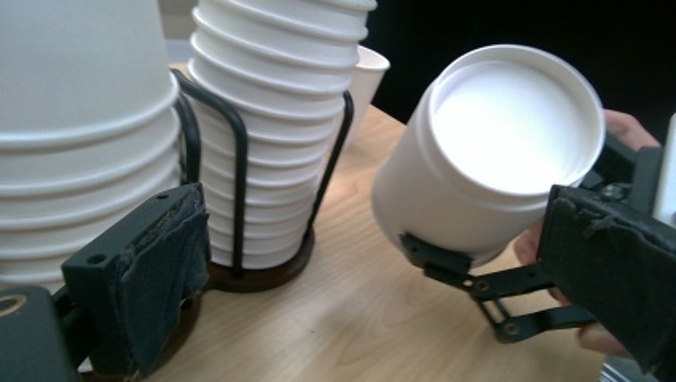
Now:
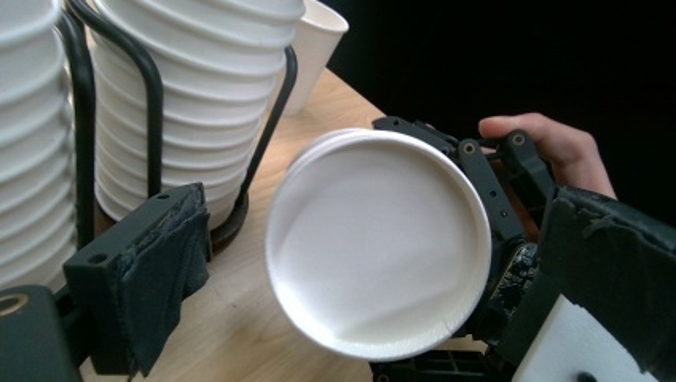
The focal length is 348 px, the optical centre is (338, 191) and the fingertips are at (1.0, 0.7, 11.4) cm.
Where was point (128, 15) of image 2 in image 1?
[220, 82]
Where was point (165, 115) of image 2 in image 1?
[248, 160]
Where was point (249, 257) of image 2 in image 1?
[321, 285]
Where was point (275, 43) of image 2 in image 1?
[337, 89]
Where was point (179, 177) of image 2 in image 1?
[258, 214]
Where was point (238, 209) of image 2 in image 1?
[306, 241]
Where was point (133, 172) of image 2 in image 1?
[221, 213]
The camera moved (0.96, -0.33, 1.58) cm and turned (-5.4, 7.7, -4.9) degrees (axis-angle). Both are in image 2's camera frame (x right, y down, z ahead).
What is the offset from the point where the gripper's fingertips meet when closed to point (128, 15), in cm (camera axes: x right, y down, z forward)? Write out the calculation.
In image 1: (220, 82)
Lens distortion: small
Without the rotation = (220, 82) rotated by (5.4, -7.7, 4.9) degrees = (172, 24)
Parallax in x = 172 − 128 = 44 px
Pixels from centre = 172 − 338 = -166 px
Depth = (focal length × move right − pixels from centre × move ahead) ÷ parallax = (348 × 0.96 − (-166) × 1.58) ÷ 44 = (334.08 − (-262.28)) ÷ 44 = 596.36 ÷ 44 = 13.6 cm
Right of the camera = (x − centre x) × depth ÷ focal length = (128 − 338) × 13.6 ÷ 348 = -8.2 cm
Down from the camera = (y − centre y) × depth ÷ focal length = (15 − 191) × 13.6 ÷ 348 = -6.9 cm
Offset = (right, down, depth) − fingertips = (-8.2, -6.9, 13.6) − (1.0, 0.7, 11.4) = (-9.2, -7.6, 2.2) cm
Between the fingers? no
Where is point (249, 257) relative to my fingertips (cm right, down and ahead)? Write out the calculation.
In image 1: (321, 285)
Lens distortion: small
Without the rotation = (321, 285) rotated by (5.4, -7.7, 4.9) degrees = (268, 248)
Parallax in x = 268 − 249 = 19 px
Pixels from centre = 268 − 338 = -70 px
Depth = (focal length × move right − pixels from centre × move ahead) ÷ parallax = (348 × 0.96 − (-70) × 1.58) ÷ 19 = (334.08 − (-110.6)) ÷ 19 = 444.68 ÷ 19 = 23.4 cm
Right of the camera = (x − centre x) × depth ÷ focal length = (249 − 338) × 23.4 ÷ 348 = -6.0 cm
Down from the camera = (y − centre y) × depth ÷ focal length = (257 − 191) × 23.4 ÷ 348 = 4.4 cm
Offset = (right, down, depth) − fingertips = (-6.0, 4.4, 23.4) − (1.0, 0.7, 11.4) = (-7.0, 3.7, 12.0) cm
Between the fingers? no
